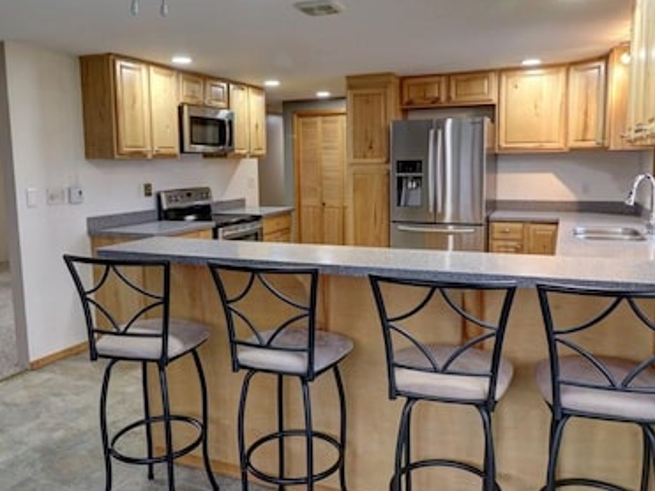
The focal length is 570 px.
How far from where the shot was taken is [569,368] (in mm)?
1695

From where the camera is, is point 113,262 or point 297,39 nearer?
point 113,262

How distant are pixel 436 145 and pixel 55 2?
9.99 feet

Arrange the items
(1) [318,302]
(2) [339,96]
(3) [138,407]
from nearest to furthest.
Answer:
1. (1) [318,302]
2. (3) [138,407]
3. (2) [339,96]

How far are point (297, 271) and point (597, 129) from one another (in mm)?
3765

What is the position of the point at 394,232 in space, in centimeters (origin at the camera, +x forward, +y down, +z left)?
(516, -12, -62)

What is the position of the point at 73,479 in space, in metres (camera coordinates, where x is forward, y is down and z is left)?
(2.54, 1.03, 1.11)

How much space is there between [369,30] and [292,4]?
2.41ft

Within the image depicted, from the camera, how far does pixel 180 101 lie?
15.8ft

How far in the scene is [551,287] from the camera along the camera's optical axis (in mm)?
1451

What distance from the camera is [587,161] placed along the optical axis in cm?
502

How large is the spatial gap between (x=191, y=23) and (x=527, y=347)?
2541 mm

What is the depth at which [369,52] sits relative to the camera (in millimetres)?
4117

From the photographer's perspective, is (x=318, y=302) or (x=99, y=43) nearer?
(x=318, y=302)

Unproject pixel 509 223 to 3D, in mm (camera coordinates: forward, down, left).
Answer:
(4744, -188, -1532)

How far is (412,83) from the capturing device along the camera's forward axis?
17.2ft

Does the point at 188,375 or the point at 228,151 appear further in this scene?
the point at 228,151

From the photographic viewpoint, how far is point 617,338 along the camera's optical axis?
1.83m

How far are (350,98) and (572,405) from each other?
419 centimetres

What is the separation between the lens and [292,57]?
4297 millimetres

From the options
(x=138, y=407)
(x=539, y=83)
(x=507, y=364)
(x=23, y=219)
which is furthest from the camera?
(x=539, y=83)

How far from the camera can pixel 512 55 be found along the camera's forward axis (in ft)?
14.2

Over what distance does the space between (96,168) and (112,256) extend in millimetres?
2352
